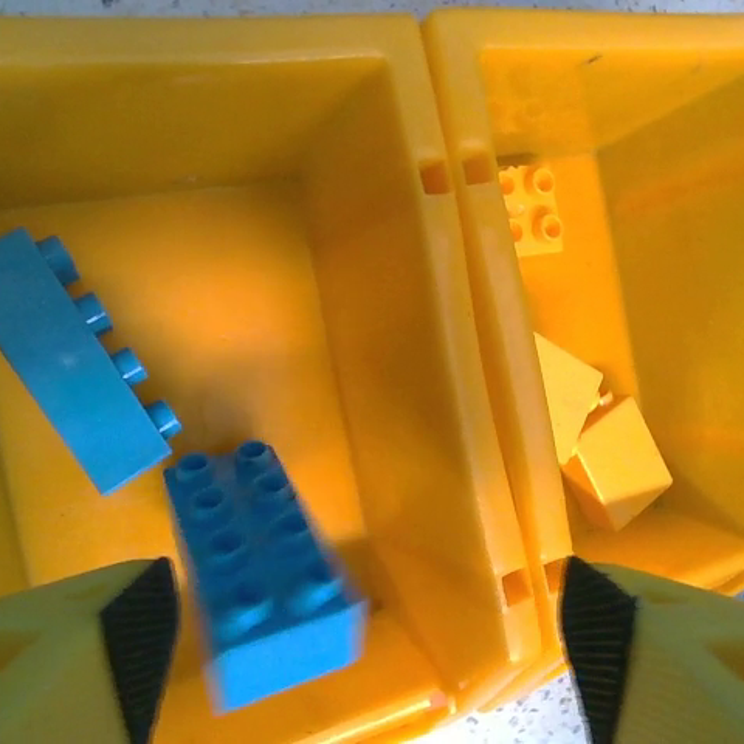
Input: Swinging the camera left or right: which one points it more away from the oblong blue lego at (59, 357)?
Output: Right
Input: Looking from the camera, where would a wedge on the blurred blue lego at (265, 575) stop it from drifting sideways into the oblong blue lego at (59, 357), right or left?
Output: Left
